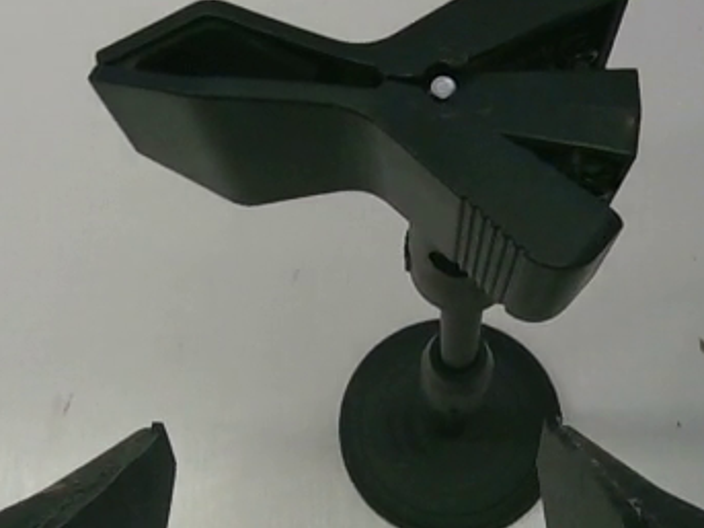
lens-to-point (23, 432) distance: 16.5 inches
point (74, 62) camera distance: 19.5 inches
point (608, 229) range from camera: 4.5 inches
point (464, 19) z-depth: 5.0 inches
